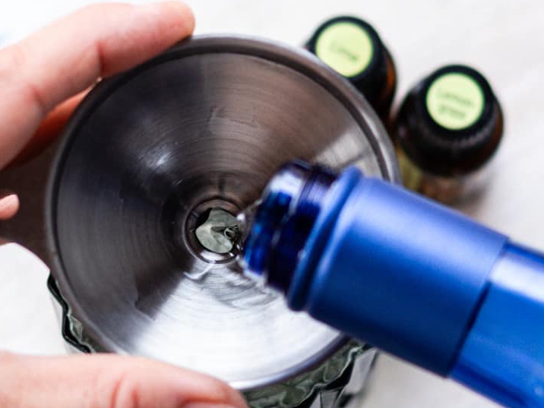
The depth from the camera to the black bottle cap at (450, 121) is 14.3 inches.
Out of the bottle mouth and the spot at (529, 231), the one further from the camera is the spot at (529, 231).
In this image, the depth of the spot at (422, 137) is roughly 14.4 inches.
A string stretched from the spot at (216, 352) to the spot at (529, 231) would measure 4.8 inches.
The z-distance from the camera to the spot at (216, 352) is 12.3 inches.
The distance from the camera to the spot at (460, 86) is 14.4 inches.
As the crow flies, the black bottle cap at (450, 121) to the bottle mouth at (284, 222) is 4.3 inches.
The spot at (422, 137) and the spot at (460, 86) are 0.6 inches apart.
